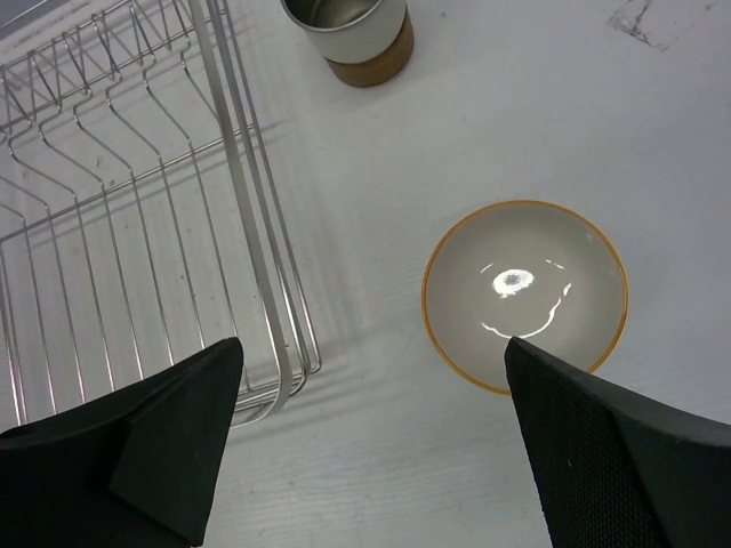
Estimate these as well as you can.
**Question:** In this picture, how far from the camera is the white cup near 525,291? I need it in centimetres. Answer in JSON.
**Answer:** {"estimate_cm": 30.4}

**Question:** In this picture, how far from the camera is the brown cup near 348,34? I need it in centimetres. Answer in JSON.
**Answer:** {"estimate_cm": 27.6}

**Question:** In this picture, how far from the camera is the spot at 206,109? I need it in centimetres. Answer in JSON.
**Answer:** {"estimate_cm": 38.9}

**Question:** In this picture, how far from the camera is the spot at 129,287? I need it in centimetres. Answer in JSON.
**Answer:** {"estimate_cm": 39.2}

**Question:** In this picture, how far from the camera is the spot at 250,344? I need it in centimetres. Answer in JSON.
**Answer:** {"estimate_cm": 35.4}

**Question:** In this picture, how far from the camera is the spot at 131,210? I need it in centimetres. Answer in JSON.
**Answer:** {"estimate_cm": 40.0}

